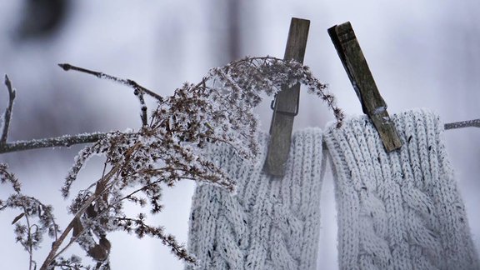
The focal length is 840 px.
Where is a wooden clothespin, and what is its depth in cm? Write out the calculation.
Location: (286, 102)
Endpoints: (274, 174), (301, 19)
Apparent size = √((301 - 274)² + (174 - 19)²) = 157 px
Physical size ≈ 7.6 cm
Depth = focal length · physical size / apparent size = 840 · 7.6 / 157 = 40.7 cm
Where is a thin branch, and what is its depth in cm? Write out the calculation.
Location: (113, 79)
Endpoints: (58, 64), (162, 97)
Apparent size = √((162 - 58)² + (97 - 64)²) = 109 px
Physical size ≈ 4.8 cm
Depth = focal length · physical size / apparent size = 840 · 4.8 / 109 = 37.0 cm
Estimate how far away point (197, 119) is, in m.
0.34
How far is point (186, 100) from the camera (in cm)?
33.9
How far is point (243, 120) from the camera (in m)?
0.37
